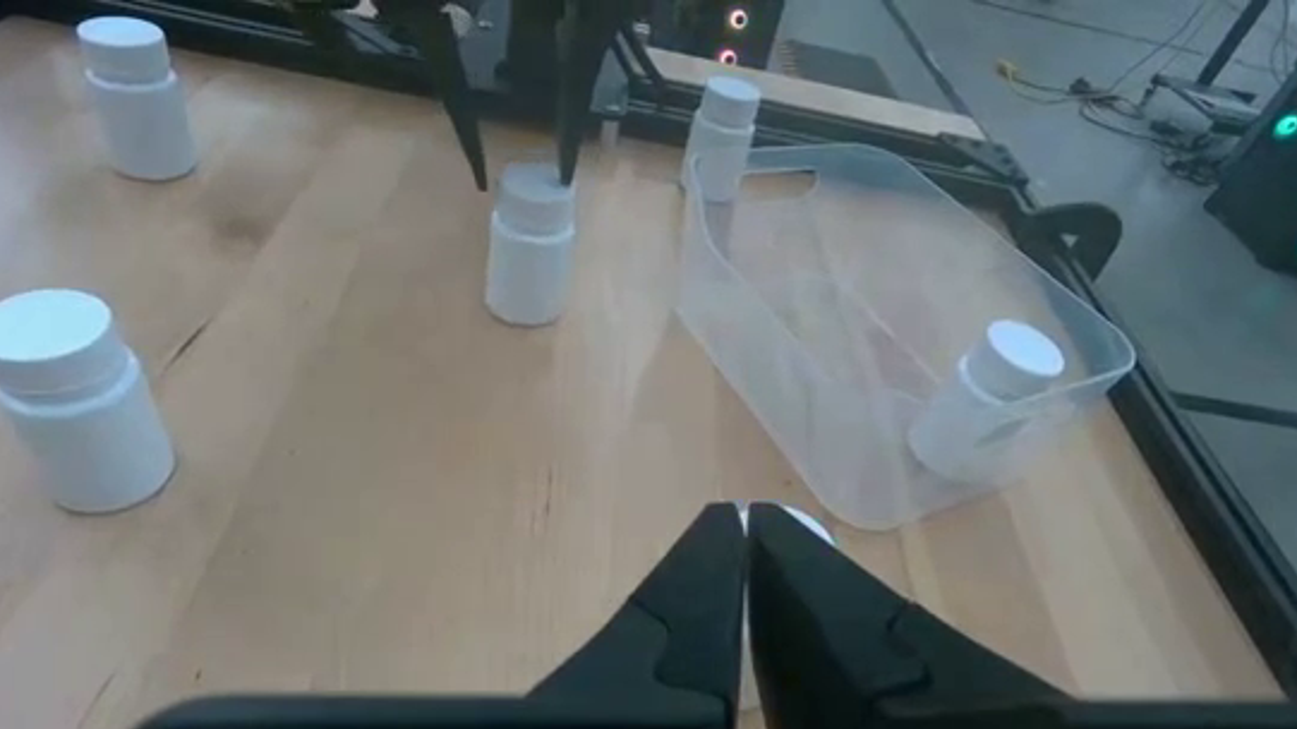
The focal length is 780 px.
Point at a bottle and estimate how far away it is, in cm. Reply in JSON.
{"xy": [61, 363], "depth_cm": 23.0}
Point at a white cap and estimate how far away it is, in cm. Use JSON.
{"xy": [125, 56], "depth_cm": 36.9}
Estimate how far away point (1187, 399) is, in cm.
203.6
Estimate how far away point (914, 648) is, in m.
0.067
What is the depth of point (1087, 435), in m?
0.422
